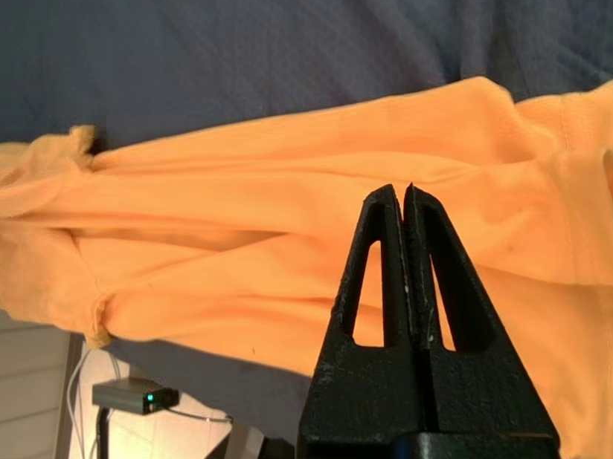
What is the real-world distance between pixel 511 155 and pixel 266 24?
0.232 metres

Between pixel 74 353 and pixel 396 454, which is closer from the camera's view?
pixel 396 454

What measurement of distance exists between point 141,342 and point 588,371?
362mm

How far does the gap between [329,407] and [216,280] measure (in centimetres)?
26.5

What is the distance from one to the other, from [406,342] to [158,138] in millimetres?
380

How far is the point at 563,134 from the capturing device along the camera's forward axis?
20.0 centimetres

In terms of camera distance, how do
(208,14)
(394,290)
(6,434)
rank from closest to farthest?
1. (394,290)
2. (208,14)
3. (6,434)

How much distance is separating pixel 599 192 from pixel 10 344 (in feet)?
5.669

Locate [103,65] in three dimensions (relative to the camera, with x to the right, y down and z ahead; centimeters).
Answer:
(-19.6, -16.1, 48.6)

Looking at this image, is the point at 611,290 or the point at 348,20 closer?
the point at 611,290

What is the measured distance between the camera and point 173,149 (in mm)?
384

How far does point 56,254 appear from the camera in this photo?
46.8 centimetres

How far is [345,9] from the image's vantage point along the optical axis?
32.4 cm

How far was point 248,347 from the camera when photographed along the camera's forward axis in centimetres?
32.3

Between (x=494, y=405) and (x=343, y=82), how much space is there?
275 millimetres

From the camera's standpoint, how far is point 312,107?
329mm

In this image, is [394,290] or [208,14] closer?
[394,290]

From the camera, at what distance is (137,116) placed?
0.444 metres

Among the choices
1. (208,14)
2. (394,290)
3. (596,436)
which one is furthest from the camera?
(208,14)

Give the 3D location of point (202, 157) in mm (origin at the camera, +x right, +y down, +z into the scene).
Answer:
(-76, -54, 362)

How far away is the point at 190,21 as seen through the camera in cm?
42.0

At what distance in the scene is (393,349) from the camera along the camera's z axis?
0.084 meters

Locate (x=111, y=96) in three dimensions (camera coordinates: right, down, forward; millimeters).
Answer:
(-183, -127, 471)
